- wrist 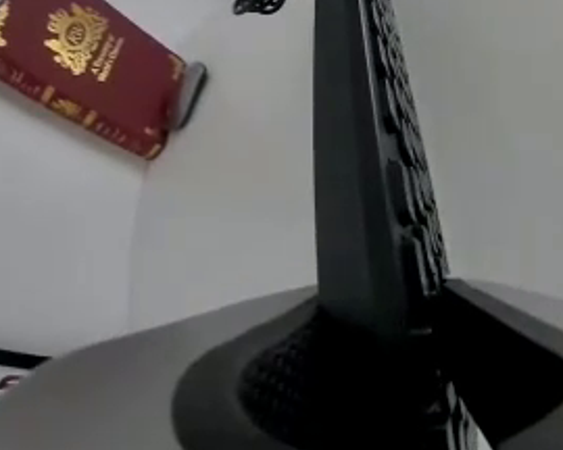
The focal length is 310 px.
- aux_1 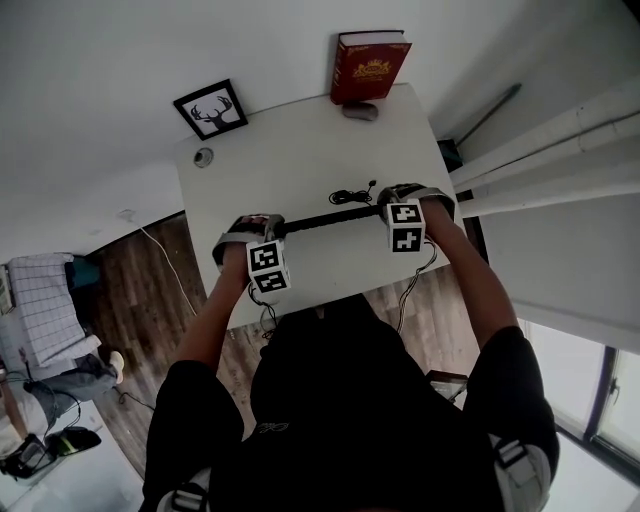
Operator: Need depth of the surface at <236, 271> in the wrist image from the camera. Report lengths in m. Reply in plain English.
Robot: Depth: 0.307 meters.
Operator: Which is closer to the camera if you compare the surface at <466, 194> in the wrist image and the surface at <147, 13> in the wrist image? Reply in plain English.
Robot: Pretty sure it's the surface at <466, 194> in the wrist image.
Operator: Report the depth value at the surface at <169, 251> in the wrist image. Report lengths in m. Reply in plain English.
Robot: Estimated at 0.393 meters.
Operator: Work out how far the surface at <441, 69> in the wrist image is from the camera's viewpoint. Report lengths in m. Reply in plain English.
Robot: About 0.197 meters from the camera.
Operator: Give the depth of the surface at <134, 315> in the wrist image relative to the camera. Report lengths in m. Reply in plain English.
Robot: About 0.421 meters.
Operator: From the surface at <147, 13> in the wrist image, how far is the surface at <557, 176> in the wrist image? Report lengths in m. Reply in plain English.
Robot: It's about 0.713 meters.
